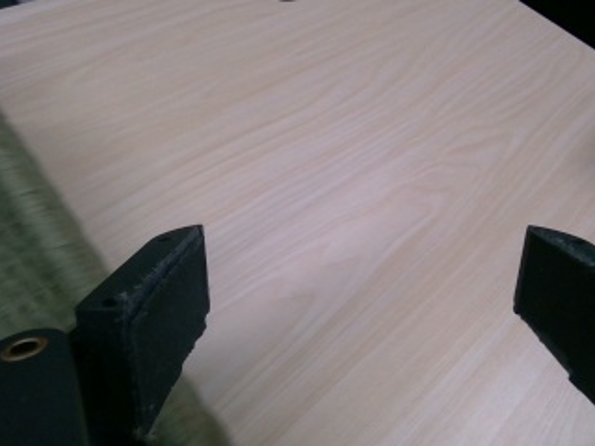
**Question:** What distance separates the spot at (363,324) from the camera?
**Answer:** Estimated at 9.8 in.

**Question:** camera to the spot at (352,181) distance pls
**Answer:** It's about 11.9 in away.

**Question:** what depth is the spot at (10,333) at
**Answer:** Roughly 8.9 in from the viewpoint.

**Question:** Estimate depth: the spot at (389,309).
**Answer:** Somewhere near 10.0 in.

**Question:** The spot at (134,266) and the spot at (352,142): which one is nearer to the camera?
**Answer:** It looks like the spot at (134,266) is nearer.

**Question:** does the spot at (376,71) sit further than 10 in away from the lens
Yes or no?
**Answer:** Yes

